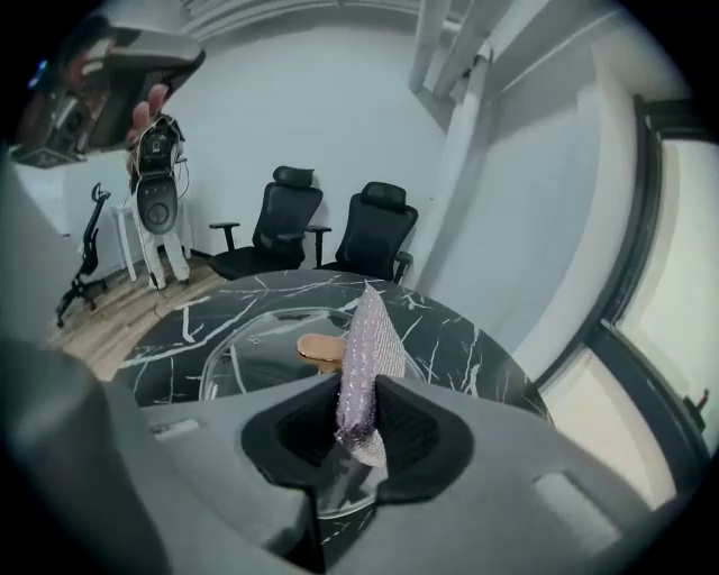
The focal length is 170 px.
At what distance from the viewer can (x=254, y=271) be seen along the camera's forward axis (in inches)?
35.95

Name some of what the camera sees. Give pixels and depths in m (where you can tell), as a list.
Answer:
- white stand (126,243)
- lid (253,336): 0.240 m

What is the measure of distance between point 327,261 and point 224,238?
4.174 ft

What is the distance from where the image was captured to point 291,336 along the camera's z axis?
266 millimetres

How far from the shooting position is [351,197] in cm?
122.8

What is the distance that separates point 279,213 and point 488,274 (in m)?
1.429

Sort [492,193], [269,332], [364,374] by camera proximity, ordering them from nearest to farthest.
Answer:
[364,374]
[269,332]
[492,193]

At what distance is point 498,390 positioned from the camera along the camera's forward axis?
25.8cm

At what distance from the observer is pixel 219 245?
157.6cm

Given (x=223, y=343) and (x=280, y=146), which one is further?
(x=280, y=146)

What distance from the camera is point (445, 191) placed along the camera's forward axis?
75.8cm

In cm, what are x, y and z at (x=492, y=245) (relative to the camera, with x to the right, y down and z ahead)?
(55.4, -18.5, 60.2)

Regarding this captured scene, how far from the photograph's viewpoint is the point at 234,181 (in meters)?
1.204

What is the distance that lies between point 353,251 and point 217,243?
64.35 inches

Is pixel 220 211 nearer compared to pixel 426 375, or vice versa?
pixel 426 375

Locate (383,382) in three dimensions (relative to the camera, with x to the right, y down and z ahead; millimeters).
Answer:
(13, 55, 92)

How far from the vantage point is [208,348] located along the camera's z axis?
189 mm

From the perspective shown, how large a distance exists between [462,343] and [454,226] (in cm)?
88.4
